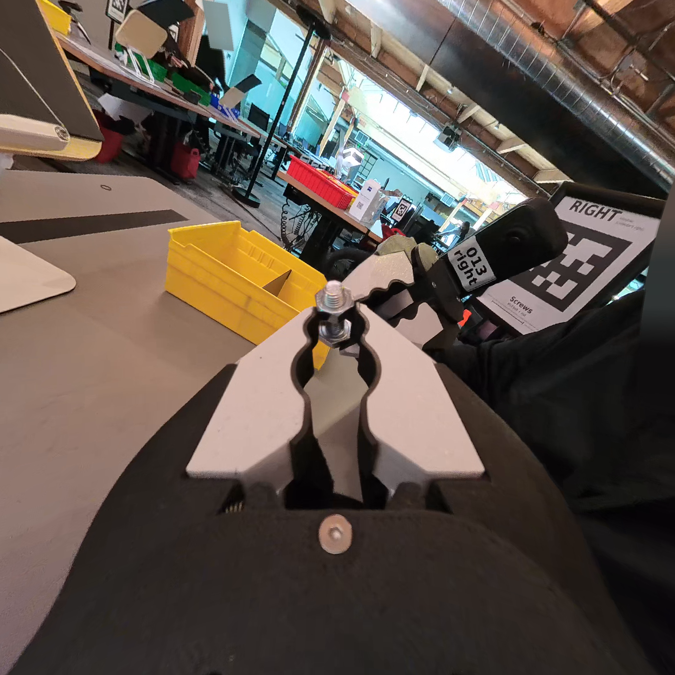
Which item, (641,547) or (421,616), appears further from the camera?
(641,547)

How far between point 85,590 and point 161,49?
3.611m

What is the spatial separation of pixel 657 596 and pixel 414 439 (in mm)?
273

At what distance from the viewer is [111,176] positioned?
0.670 meters

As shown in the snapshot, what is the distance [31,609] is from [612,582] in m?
0.393

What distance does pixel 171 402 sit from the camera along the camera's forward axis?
0.323 m

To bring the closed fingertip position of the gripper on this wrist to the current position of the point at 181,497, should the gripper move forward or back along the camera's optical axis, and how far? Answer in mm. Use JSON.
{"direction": "back", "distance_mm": 93}

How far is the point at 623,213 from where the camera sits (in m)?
0.517

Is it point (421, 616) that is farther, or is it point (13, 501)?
point (13, 501)

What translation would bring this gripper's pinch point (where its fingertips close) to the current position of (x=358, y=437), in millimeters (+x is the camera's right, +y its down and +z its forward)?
(32, 168, 280)

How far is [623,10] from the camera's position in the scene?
8.199ft

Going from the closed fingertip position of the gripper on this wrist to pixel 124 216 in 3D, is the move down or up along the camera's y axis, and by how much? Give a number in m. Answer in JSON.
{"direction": "up", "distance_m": 0.227}

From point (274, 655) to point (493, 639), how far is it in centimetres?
3.0

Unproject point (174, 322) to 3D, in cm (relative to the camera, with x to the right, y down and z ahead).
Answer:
(-24.1, -2.2, 42.0)

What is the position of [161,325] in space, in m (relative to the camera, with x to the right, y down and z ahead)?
(-0.250, -0.017, 0.401)

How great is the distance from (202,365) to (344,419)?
0.226 metres

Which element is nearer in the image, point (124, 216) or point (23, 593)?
point (23, 593)

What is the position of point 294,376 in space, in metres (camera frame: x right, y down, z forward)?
(-0.014, 0.012, 0.090)

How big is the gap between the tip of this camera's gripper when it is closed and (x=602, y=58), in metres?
4.848

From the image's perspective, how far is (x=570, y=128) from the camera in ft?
10.931

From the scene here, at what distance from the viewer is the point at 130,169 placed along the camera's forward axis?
2540 mm

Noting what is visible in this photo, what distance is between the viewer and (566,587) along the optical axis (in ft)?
0.151

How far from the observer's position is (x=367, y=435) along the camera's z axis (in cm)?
7.1

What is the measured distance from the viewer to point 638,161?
126.15 inches

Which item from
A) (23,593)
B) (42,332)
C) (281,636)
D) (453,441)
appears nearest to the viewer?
(281,636)

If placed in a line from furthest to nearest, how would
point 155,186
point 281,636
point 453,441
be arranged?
point 155,186 → point 453,441 → point 281,636

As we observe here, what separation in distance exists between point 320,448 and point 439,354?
23.3cm
